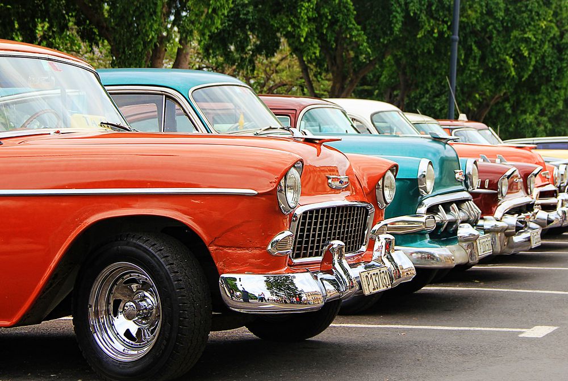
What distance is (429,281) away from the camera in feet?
40.1

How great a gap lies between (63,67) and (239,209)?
98.5 inches

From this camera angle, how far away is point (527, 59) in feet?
145

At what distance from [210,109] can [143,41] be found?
617 inches

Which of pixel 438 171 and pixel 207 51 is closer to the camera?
pixel 438 171

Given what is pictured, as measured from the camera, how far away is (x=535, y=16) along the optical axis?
43.2 metres

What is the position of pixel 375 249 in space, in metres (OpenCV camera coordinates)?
(0.57, 0.37, 8.33)

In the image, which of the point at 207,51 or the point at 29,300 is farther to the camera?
the point at 207,51

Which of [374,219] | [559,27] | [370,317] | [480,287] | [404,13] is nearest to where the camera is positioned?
[374,219]

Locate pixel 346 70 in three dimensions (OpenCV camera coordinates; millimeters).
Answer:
(2151, -4126, 45398)

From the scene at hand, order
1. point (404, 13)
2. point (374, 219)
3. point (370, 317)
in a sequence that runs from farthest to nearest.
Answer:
point (404, 13)
point (370, 317)
point (374, 219)

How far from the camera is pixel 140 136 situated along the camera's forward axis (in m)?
7.56

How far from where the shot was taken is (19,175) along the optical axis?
696cm

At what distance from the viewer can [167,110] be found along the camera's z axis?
11125 millimetres

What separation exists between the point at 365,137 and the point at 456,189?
118cm

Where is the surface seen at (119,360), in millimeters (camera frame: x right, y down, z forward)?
(-843, 870, 6791)

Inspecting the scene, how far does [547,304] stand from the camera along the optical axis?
38.4 feet

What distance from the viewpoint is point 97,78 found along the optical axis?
29.9 feet

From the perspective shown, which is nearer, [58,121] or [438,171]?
[58,121]

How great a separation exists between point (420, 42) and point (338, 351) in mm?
32952

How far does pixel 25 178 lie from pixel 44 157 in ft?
0.49

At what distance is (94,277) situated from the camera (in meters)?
6.88

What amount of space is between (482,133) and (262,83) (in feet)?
129
